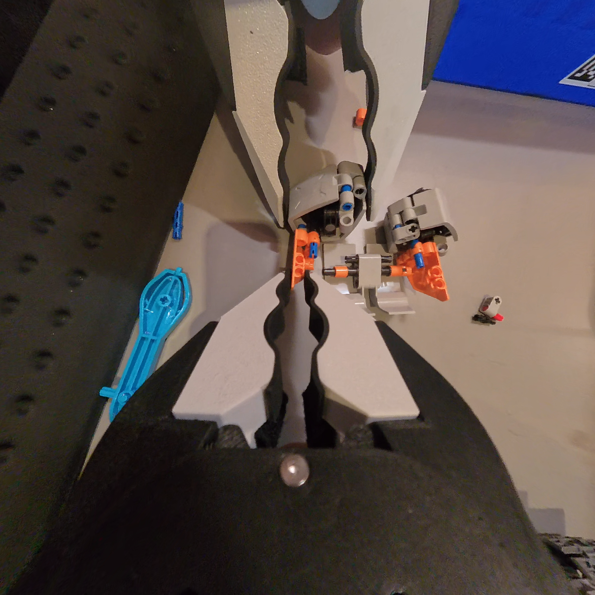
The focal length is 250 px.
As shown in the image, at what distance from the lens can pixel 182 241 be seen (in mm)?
161

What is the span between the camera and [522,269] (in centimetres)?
20.1

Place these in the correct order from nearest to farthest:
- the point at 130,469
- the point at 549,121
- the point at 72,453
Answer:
the point at 130,469, the point at 72,453, the point at 549,121

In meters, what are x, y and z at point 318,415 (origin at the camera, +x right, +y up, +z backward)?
(0.014, -0.076, -0.162)

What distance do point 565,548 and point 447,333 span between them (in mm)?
139

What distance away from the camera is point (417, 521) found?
43mm

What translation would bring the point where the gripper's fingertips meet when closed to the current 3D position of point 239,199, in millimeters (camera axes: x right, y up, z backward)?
(-40, 52, -18)

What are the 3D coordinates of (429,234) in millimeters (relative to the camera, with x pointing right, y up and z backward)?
(83, 40, -157)

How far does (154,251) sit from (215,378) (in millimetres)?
113

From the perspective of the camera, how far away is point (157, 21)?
0.15m

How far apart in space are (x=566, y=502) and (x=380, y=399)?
0.793 feet

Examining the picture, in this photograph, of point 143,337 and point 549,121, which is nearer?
point 143,337

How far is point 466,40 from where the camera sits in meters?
0.17

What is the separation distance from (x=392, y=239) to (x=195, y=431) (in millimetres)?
155

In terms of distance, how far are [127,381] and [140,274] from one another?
6.0 centimetres

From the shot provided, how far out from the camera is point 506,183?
0.21 meters

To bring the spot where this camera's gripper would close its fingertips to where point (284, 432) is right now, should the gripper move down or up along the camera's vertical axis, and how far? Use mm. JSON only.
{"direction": "down", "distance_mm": 100}

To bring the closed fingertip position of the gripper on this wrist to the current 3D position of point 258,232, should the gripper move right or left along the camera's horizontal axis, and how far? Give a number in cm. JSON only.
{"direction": "left", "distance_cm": 2.7}

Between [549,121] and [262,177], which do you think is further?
[549,121]

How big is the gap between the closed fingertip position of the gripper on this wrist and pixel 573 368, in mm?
233

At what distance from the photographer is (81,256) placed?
0.13 metres

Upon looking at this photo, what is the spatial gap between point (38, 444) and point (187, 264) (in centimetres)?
11.4

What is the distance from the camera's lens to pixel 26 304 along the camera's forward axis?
125 millimetres

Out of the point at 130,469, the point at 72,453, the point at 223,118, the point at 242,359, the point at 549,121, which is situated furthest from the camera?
the point at 549,121

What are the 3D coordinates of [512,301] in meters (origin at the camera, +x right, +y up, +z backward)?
(0.168, -0.004, -0.196)

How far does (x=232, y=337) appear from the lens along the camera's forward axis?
0.09 metres

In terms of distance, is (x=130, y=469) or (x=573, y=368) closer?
(x=130, y=469)
